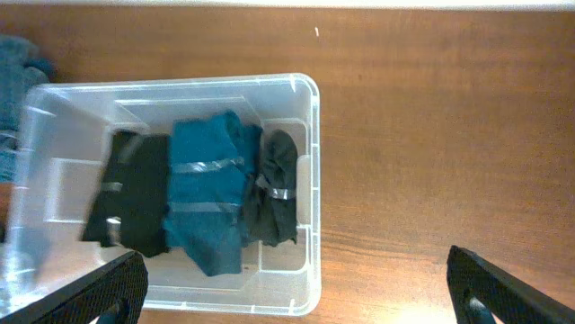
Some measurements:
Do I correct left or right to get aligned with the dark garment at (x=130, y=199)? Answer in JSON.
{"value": "left"}

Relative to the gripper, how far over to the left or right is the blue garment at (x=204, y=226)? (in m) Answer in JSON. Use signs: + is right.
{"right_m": -0.117}

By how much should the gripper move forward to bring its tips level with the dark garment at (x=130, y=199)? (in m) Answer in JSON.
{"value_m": 0.294}

